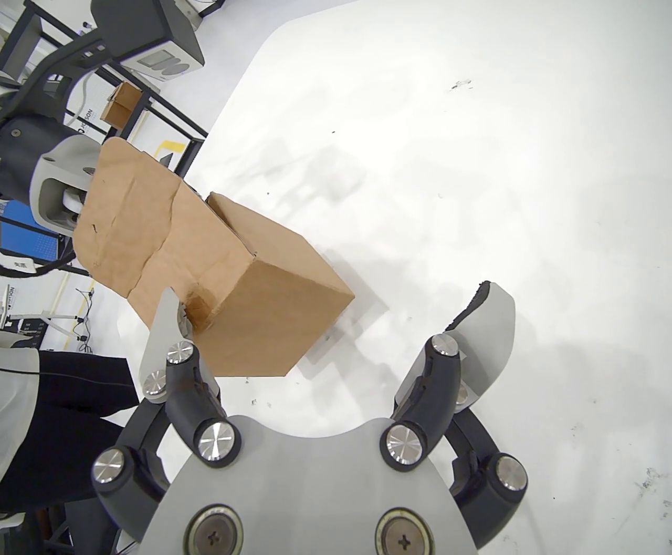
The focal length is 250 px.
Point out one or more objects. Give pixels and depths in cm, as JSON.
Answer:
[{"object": "carton", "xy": [262, 295], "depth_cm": 12.3}]

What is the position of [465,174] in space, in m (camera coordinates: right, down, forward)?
(0.098, -0.064, 0.168)

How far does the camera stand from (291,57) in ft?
1.140

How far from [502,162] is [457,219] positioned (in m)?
0.047

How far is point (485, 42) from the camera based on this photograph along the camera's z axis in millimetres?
184

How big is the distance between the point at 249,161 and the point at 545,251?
326 mm

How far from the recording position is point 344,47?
285 mm

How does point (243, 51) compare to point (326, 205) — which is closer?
point (326, 205)

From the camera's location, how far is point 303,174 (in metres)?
0.264

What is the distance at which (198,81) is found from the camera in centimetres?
222.8

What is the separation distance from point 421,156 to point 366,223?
0.066 metres

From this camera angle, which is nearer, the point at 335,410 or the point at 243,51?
the point at 335,410

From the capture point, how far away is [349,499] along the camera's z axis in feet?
0.163

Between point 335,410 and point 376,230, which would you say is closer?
point 335,410

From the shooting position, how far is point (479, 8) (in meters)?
0.194

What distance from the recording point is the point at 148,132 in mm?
2400

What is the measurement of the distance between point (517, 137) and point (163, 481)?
23.9 cm

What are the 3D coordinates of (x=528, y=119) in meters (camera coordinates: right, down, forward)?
(0.135, -0.098, 0.153)
